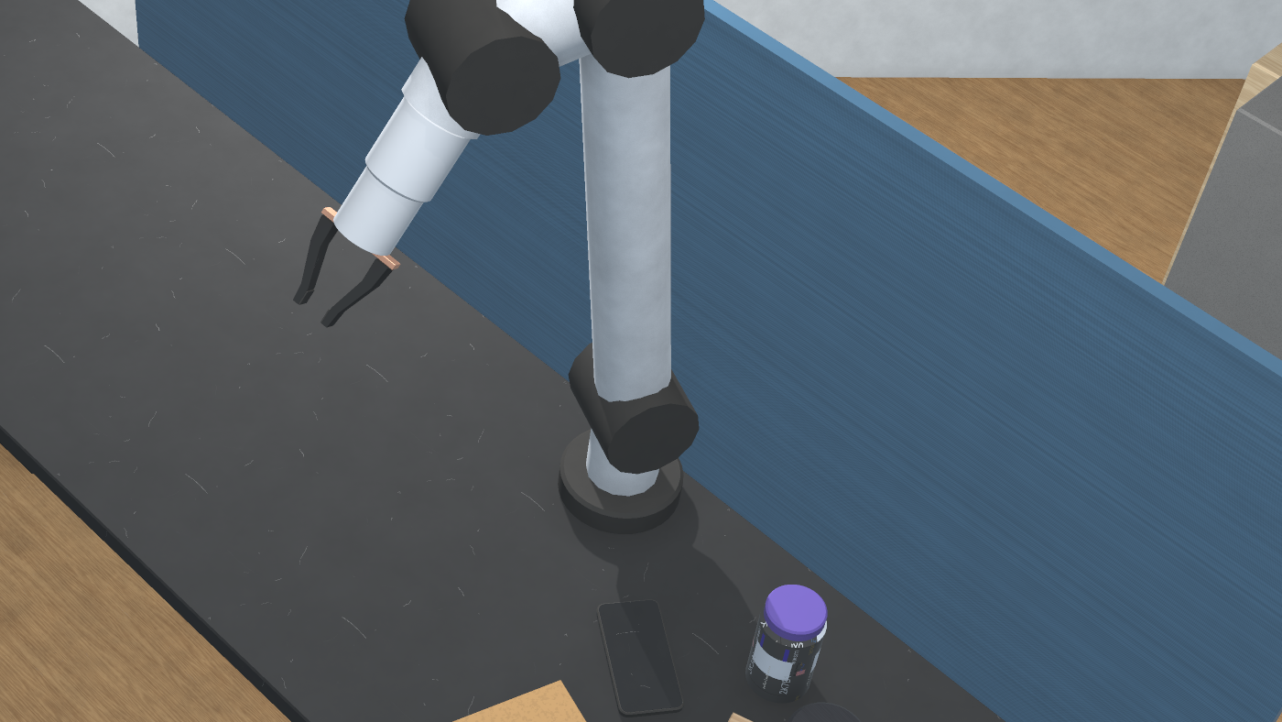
The jar has a width of 0.2 feet.
From the lens, the jar is about 6.5 feet away.
